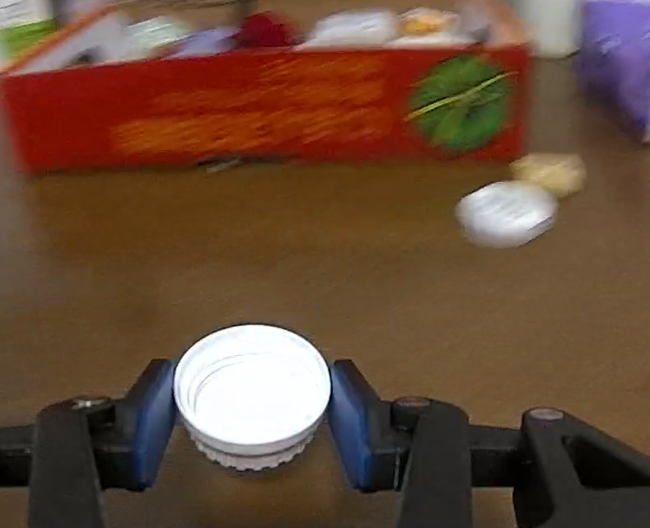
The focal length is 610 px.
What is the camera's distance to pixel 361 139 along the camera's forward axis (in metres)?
0.346

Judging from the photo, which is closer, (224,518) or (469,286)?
(224,518)

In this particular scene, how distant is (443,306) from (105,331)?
0.139 metres

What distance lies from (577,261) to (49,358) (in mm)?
234

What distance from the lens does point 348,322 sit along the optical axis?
24.3cm

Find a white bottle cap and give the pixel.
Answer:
(253, 394)

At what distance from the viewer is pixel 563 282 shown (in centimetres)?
25.4

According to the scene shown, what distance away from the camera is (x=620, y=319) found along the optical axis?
0.763 feet

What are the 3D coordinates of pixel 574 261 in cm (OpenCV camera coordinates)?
(11.5, 0.0, 26.6)

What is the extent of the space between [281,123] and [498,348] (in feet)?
0.610

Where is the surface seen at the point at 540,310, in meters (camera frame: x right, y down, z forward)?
(0.089, 0.020, 0.241)

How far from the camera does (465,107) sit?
1.081 ft

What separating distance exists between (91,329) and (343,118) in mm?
181

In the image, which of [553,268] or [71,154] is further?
[71,154]

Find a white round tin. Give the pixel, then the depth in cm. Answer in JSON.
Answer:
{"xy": [507, 214], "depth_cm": 28.5}

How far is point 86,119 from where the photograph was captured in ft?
1.139

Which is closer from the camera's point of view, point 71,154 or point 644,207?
point 644,207

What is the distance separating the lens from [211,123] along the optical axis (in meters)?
0.346

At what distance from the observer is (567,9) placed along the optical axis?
0.510 meters
